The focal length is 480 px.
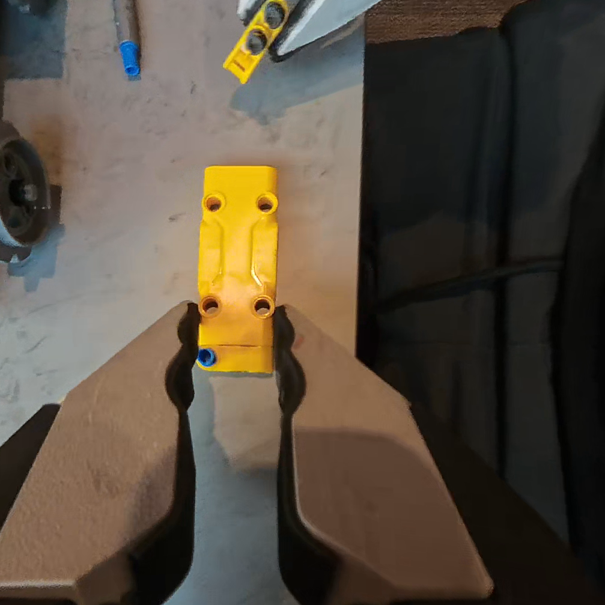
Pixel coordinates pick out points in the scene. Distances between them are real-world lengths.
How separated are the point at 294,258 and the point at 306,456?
0.088m

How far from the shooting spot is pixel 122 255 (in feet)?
0.510

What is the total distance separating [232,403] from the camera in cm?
15.0

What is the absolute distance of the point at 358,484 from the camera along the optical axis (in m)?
0.077

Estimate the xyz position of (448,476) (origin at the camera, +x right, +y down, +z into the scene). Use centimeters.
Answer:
(2.3, 2.9, 8.1)

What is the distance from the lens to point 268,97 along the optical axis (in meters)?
0.169

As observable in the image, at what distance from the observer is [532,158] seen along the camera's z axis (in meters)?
0.267

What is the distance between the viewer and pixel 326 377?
0.102 m

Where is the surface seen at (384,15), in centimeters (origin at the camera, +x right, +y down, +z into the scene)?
(13.1, -49.7, 94.9)

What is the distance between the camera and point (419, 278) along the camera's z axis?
10.92 inches

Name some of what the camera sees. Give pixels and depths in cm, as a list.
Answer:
- grey worktop (99, 129): 16.2 cm
- yellow panel (240, 253): 15.0 cm

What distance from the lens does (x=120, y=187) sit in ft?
0.523
